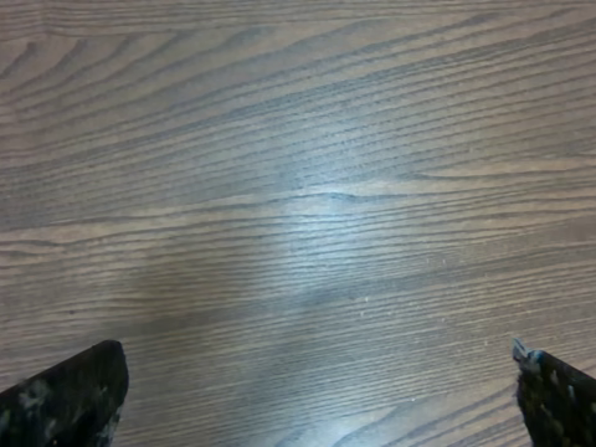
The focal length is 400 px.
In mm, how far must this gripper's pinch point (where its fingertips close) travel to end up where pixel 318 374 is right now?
201

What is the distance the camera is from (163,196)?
0.282 meters

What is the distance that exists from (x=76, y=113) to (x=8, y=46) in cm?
6.1

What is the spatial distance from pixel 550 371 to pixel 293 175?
0.742ft

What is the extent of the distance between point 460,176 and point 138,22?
10.10 inches

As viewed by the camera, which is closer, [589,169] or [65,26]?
[65,26]

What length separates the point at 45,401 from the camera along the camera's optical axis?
7.1cm

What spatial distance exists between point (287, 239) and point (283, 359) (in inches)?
3.29

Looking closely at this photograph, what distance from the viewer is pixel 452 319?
292 millimetres

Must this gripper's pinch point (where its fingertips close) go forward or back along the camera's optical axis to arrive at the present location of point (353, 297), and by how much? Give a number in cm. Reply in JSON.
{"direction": "forward", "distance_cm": 19.2}

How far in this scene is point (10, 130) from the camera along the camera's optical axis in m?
0.277

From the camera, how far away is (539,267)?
299 mm

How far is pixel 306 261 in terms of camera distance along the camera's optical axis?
287mm

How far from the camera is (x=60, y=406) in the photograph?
0.247 ft

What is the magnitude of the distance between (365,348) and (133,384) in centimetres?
15.8

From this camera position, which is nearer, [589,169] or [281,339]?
[281,339]

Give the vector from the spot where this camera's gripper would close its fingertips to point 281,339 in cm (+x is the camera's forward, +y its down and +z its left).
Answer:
(18.7, 4.7, 1.8)

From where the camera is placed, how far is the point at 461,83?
11.97 inches

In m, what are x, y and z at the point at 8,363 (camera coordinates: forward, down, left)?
(0.269, 0.089, 0.183)

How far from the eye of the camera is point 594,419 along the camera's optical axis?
67 mm

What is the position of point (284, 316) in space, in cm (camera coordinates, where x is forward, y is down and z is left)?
(28.3, 6.5, 0.8)

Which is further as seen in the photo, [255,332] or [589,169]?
[589,169]

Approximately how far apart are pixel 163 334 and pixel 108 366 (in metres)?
0.197

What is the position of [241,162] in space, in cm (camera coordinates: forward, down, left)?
(28.7, -4.3, 3.9)

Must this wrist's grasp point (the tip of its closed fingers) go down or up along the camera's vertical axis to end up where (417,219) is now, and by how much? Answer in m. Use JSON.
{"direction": "up", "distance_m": 0.037}
